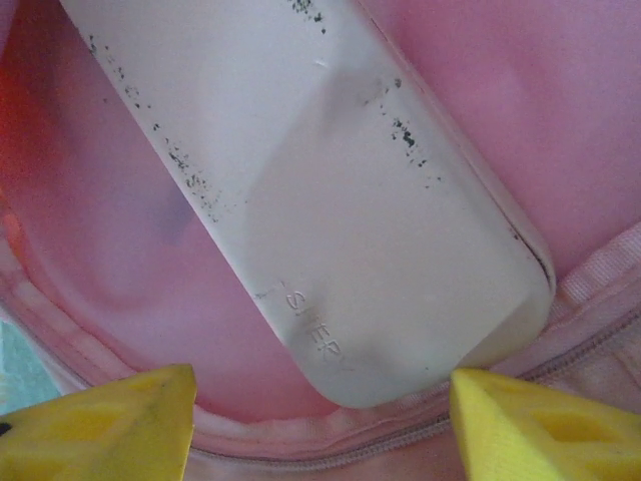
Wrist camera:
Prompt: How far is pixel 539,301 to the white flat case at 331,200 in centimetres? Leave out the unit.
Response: 4.9

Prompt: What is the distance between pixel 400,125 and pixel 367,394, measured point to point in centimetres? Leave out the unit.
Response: 6.7

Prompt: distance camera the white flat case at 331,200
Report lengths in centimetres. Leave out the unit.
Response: 9.0

